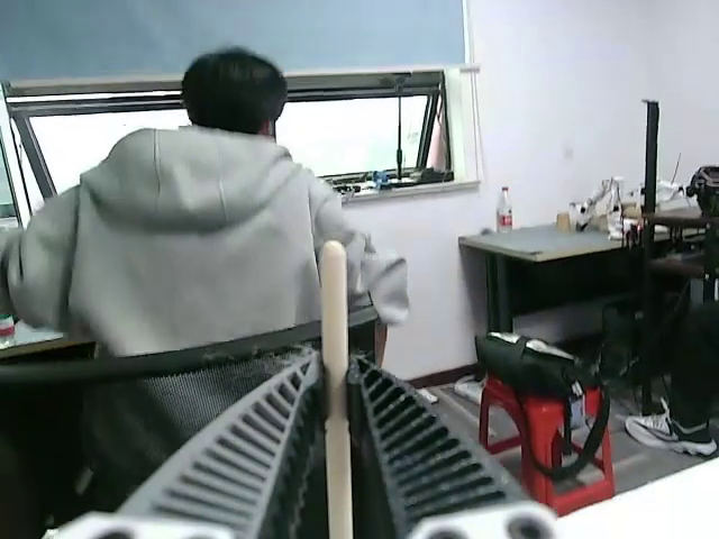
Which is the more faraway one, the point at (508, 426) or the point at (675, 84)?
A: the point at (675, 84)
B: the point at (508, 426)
A
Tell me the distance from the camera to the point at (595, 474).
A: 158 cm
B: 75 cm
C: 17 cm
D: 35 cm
A
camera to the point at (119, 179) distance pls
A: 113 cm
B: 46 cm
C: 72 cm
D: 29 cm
C
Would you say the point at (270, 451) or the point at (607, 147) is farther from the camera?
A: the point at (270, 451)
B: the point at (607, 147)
B
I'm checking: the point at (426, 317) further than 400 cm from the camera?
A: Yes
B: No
B
